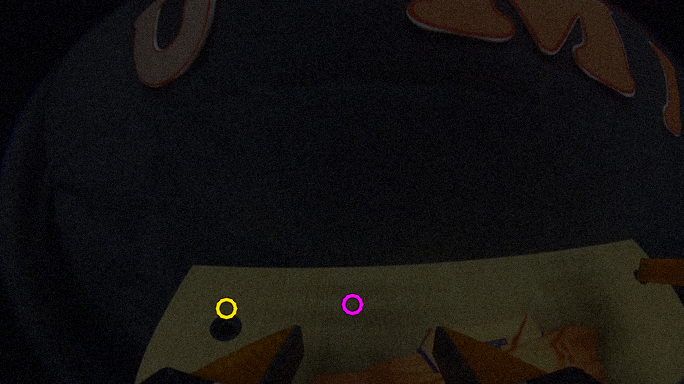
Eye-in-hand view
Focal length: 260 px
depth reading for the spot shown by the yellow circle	0.35 meters
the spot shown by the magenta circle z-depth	0.34 meters
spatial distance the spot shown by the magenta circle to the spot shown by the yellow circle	0.22 meters
